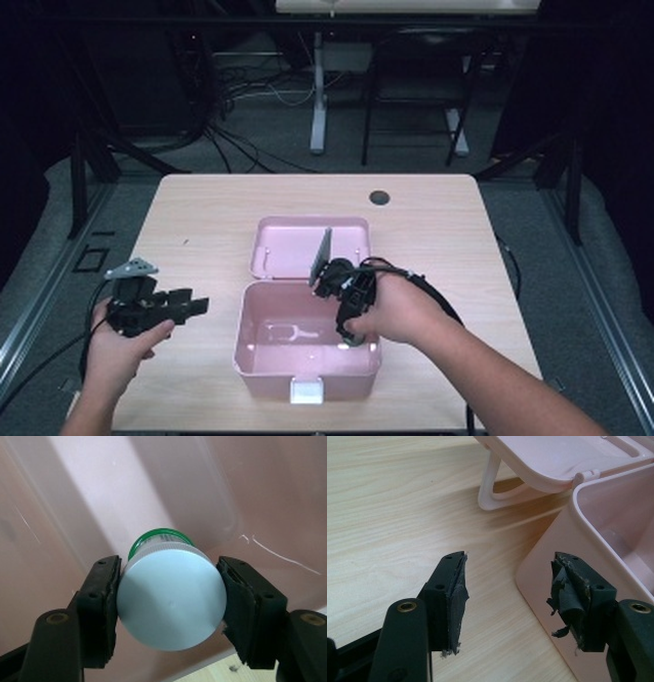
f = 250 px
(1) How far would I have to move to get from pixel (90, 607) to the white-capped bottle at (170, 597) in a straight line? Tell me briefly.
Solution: Estimated: 2.6 cm.
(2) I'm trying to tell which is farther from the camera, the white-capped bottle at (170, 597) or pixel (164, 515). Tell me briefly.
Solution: Pixel (164, 515) is the more distant one.
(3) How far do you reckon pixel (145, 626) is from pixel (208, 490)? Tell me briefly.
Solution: About 15.6 cm.
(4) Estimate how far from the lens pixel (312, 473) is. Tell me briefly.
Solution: 10.2 cm or so.
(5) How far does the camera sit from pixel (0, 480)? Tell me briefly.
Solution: I'd estimate 19.9 cm.
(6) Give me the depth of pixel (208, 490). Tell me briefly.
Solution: I'd estimate 21.1 cm.
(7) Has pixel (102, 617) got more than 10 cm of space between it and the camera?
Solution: No.
